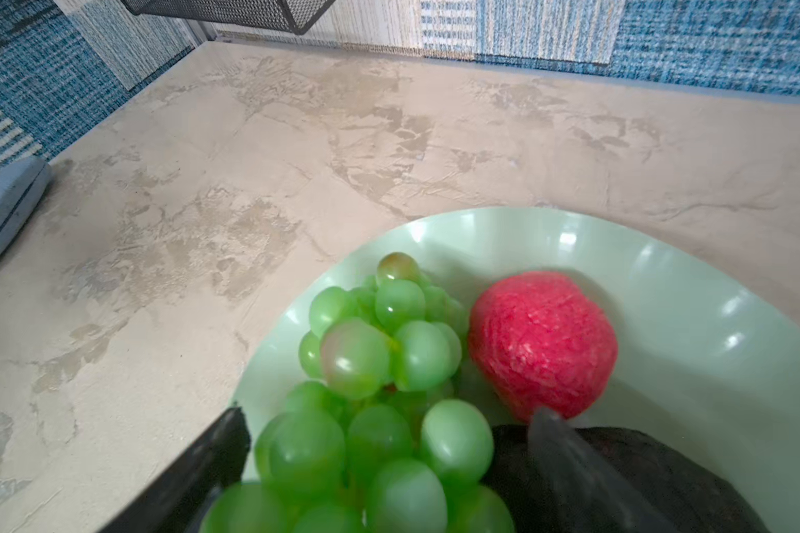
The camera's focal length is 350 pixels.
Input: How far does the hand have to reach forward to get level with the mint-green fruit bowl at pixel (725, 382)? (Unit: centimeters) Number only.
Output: 3.0
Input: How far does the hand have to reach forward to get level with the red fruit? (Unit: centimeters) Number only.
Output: 4.2
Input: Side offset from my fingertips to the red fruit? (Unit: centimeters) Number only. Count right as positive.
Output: 6.2
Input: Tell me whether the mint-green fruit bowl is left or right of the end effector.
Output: right
